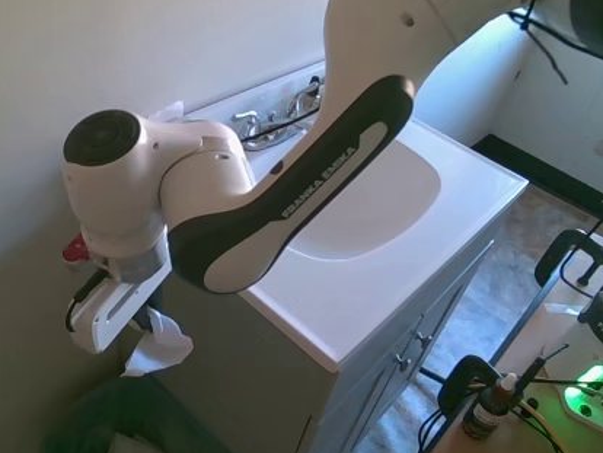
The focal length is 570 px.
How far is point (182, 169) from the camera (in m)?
0.538
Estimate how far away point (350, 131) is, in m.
0.455
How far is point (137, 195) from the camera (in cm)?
52.7
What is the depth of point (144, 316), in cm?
72.6
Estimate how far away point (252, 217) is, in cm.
48.2
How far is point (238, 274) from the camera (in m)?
0.506
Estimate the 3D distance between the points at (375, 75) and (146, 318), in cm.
43.4
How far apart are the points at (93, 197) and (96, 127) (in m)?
0.063
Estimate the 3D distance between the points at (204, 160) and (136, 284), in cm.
19.7
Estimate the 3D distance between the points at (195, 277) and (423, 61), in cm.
26.2
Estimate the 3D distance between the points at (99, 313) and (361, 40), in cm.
37.8
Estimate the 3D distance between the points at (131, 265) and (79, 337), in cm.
10.9
